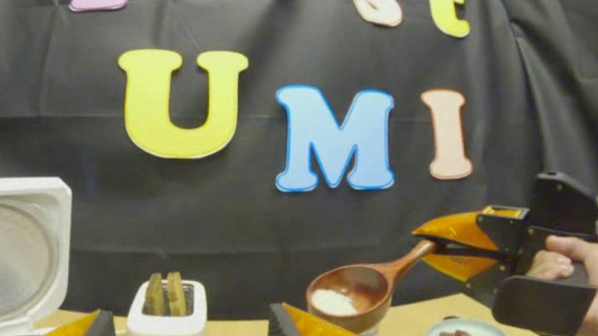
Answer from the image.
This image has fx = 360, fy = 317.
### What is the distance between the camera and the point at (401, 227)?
About 106.9 centimeters.

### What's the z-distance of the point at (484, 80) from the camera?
It's about 115.4 centimeters away.

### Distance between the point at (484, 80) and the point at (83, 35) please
roughly 134.8 centimeters

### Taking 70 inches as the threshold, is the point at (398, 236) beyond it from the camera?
no

